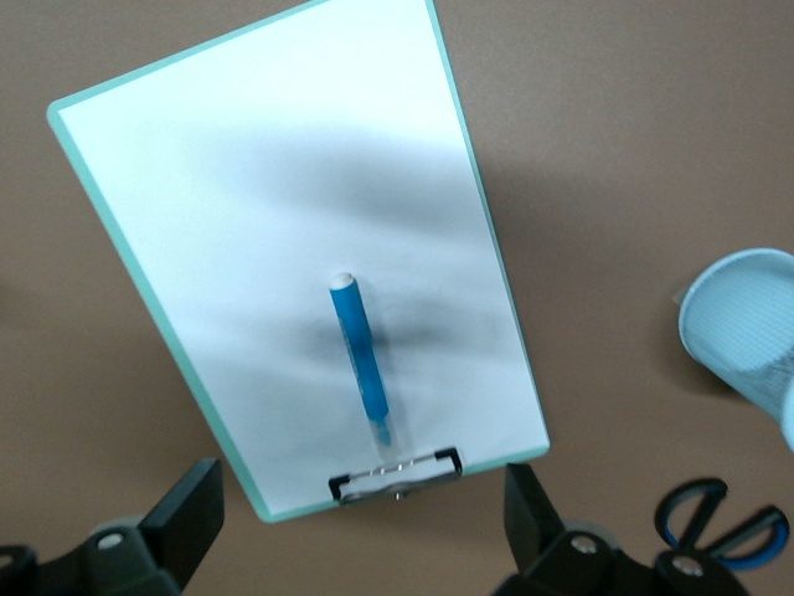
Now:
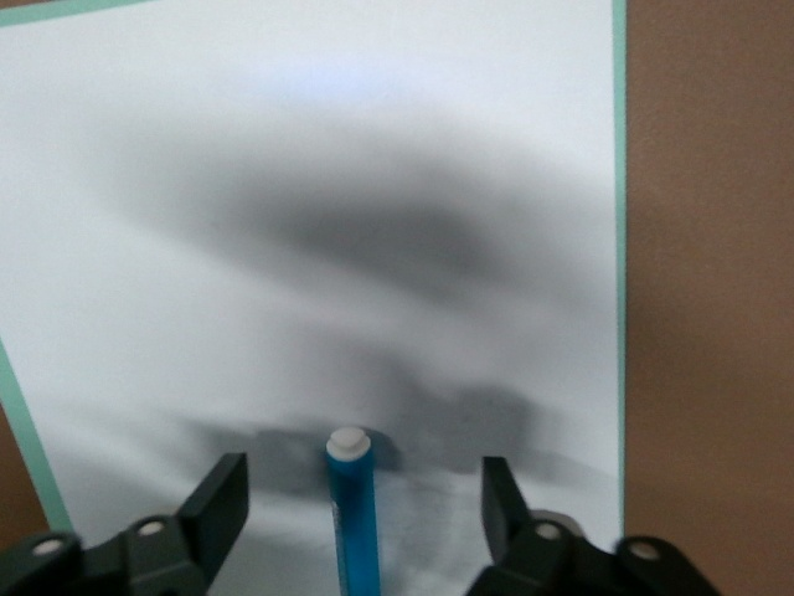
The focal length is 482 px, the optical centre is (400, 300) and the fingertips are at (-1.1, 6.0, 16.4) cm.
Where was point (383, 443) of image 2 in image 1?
[362, 281]
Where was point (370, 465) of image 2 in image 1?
[356, 290]
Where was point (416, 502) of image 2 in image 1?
[389, 314]
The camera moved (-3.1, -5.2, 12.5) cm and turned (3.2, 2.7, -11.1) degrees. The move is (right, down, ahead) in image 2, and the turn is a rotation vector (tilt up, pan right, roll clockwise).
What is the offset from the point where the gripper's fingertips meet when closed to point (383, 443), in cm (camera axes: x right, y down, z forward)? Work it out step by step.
Same point in image 1: (362, 281)
Lens distortion: small
Without the rotation = (362, 281) rotated by (-3.2, -2.7, 11.1) degrees = (341, 299)
Disparity in y = 299 - 443 = -144 px
Pixels from centre = 299 - 300 = -1 px
Depth = (focal length × move down - pixels from centre × move ahead) / disparity = (482 × (-5.2) - (-1) × 12.5) / (-144) = (-2506.4 - (-12.5)) / (-144) = -2493.9 / (-144) = 17.3 cm
Right of the camera = (x - centre x) × depth / focal length = (383 - 400) × 17.3 / 482 = -0.6 cm
Down from the camera = (y - centre y) × depth / focal length = (443 - 300) × 17.3 / 482 = 5.1 cm
From the fingertips = (right, down, depth) - fingertips = (-0.6, 5.1, 17.3) - (-1.1, 6.0, 16.4) = (0.5, -0.9, 0.9) cm
Is that point where the fingertips would close? maybe
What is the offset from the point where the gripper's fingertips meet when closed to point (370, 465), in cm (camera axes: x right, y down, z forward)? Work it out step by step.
Same point in image 1: (356, 290)
Lens distortion: small
Without the rotation = (356, 290) rotated by (-3.2, -2.7, 11.1) degrees = (333, 306)
Disparity in y = 306 - 465 = -159 px
Pixels from centre = 306 - 300 = 6 px
Depth = (focal length × move down - pixels from centre × move ahead) / disparity = (482 × (-5.2) - 6 × 12.5) / (-159) = (-2506.4 - 75) / (-159) = -2581.4 / (-159) = 16.2 cm
Right of the camera = (x - centre x) × depth / focal length = (370 - 400) × 16.2 / 482 = -1.0 cm
Down from the camera = (y - centre y) × depth / focal length = (465 - 300) × 16.2 / 482 = 5.5 cm
From the fingertips = (right, down, depth) - fingertips = (-1.0, 5.5, 16.2) - (-1.1, 6.0, 16.4) = (0.1, -0.5, -0.2) cm
Is that point where the fingertips would close? yes
